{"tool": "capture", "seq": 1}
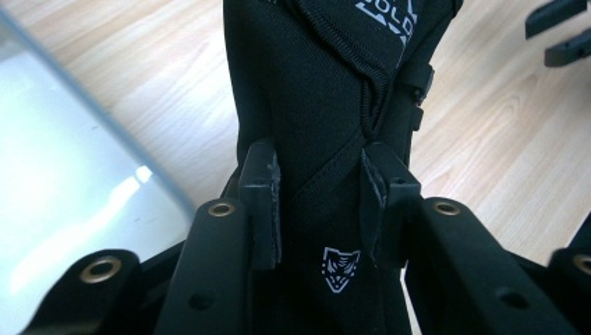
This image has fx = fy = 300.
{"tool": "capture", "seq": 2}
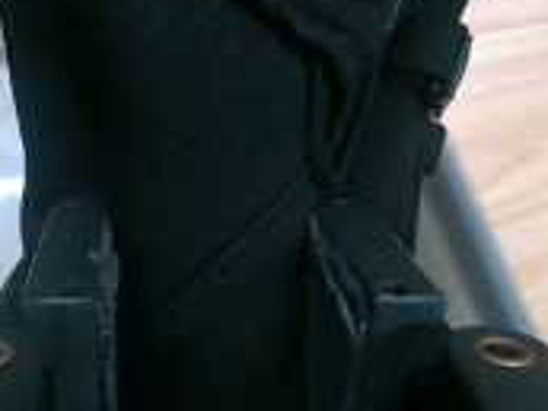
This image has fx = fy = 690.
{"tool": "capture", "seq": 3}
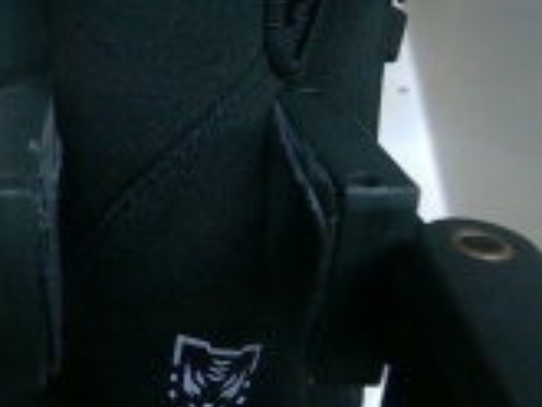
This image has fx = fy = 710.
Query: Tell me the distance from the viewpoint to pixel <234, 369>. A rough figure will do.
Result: 10 centimetres.
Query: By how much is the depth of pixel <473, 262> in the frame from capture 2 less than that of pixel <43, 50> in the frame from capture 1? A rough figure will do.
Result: 7 centimetres.
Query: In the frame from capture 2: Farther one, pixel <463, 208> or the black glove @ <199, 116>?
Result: Pixel <463, 208>.
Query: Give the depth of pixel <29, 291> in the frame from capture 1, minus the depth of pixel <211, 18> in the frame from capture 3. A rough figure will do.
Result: 12 centimetres.
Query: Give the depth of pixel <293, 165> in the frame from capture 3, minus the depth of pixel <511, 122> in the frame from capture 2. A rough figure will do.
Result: -23 centimetres.
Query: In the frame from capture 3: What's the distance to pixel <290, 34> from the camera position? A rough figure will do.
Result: 9 centimetres.
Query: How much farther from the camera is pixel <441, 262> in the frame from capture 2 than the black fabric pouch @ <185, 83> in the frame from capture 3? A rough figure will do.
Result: 10 centimetres.
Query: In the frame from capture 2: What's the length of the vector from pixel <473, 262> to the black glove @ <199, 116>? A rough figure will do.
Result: 11 centimetres.
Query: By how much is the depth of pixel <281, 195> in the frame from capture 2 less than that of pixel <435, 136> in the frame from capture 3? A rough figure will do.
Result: 11 centimetres.
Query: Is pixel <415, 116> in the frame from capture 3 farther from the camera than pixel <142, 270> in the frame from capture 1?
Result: Yep.
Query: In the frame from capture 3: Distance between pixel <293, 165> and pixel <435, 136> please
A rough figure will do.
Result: 12 centimetres.
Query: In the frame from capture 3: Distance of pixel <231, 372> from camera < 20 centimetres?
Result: Yep.
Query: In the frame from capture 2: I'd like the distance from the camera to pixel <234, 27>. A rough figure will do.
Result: 8 centimetres.
